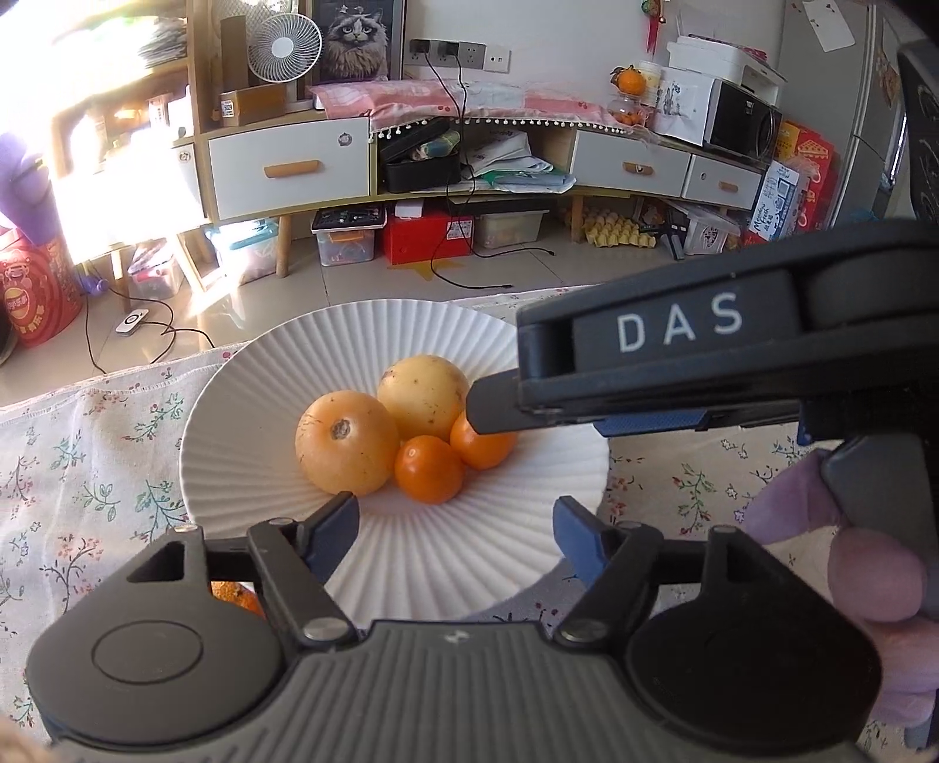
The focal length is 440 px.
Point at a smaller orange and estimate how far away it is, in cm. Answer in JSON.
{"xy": [428, 467], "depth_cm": 19.4}
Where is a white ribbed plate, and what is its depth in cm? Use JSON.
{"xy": [451, 560], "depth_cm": 17.2}
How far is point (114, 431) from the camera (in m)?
0.230
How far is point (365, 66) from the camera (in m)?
0.890
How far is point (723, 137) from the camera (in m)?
1.047
